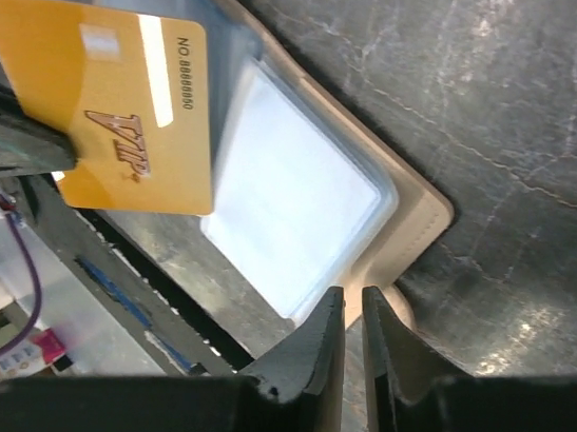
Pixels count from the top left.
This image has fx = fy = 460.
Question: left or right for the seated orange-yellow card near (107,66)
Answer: left

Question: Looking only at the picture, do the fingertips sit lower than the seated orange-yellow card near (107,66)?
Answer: yes

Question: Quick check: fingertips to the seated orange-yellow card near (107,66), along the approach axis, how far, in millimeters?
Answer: 38

